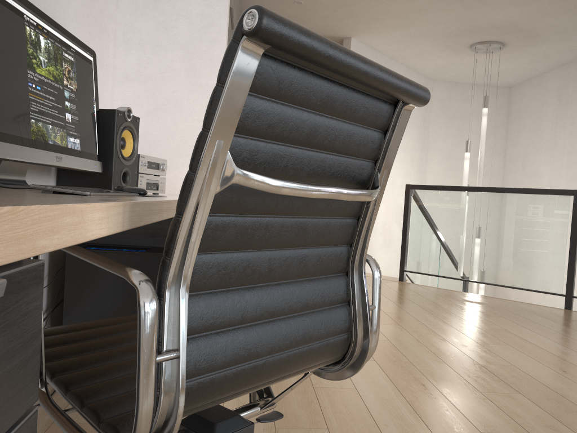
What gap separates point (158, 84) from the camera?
2.75 meters

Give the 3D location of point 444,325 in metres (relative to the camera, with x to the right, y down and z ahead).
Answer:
(1.03, 0.72, 3.32)

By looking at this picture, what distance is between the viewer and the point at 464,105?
7602 millimetres

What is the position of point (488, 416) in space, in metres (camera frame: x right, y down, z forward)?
(0.75, 0.75, 1.88)

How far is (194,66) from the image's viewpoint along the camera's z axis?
277 cm

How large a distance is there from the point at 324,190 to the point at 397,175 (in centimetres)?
634

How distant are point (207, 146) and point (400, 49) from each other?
19.9ft

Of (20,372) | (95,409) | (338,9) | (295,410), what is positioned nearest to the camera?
(20,372)

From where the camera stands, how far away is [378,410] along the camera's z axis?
6.14 ft

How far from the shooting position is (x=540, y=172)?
266 inches

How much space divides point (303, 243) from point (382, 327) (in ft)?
7.98

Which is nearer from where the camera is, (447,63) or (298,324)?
(298,324)

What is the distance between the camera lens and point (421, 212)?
5.04m

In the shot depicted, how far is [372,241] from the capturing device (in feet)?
21.4

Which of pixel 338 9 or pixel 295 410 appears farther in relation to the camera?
pixel 338 9

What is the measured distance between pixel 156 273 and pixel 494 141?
694cm

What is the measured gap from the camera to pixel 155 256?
1.94 metres

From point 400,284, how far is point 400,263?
0.29 meters

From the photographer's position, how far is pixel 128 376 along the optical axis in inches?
33.7

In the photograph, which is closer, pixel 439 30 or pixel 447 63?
pixel 439 30

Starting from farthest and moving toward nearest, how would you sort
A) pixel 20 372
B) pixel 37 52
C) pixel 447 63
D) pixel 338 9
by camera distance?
1. pixel 447 63
2. pixel 338 9
3. pixel 37 52
4. pixel 20 372

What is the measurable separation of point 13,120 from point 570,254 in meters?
4.23

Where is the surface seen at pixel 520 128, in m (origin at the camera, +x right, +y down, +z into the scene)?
(3.39, -1.28, 7.31)
